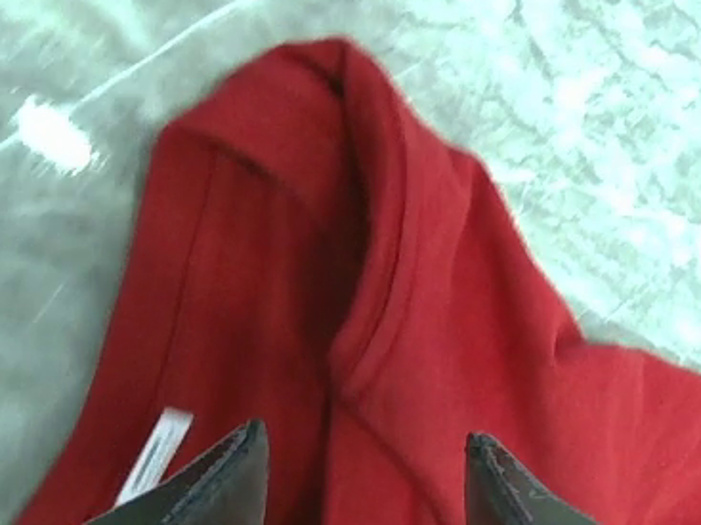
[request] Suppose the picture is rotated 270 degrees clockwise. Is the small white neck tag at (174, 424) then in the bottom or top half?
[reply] Bottom.
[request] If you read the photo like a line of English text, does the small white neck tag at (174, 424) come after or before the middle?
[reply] Before.
